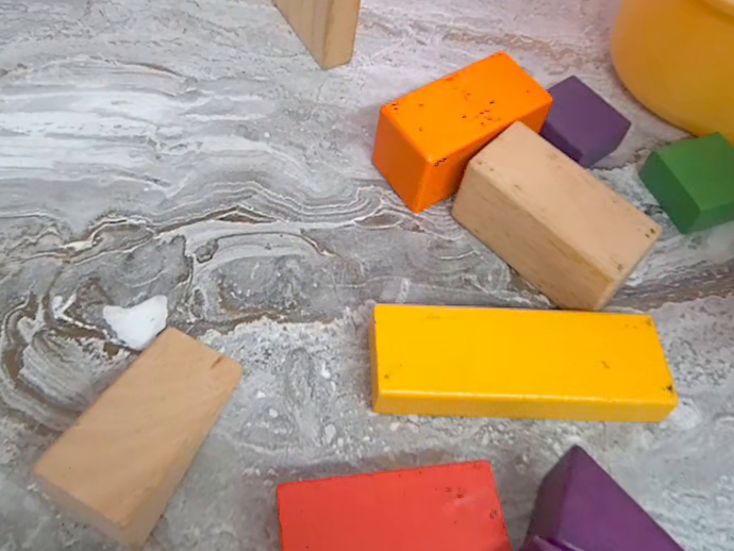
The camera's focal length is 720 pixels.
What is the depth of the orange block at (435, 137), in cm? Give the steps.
Actual span ≈ 6.5 cm
Edge pixels: (384, 176), (524, 71)
Span in pixels = √((524 − 384)² + (176 − 71)²) = 175 px
Distance from the camera = focal length × actual span ÷ span in pixels = 720 × 6.5 ÷ 175 = 26.7 cm
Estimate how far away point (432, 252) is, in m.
0.258
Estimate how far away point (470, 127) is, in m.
0.255
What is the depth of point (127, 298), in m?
0.242
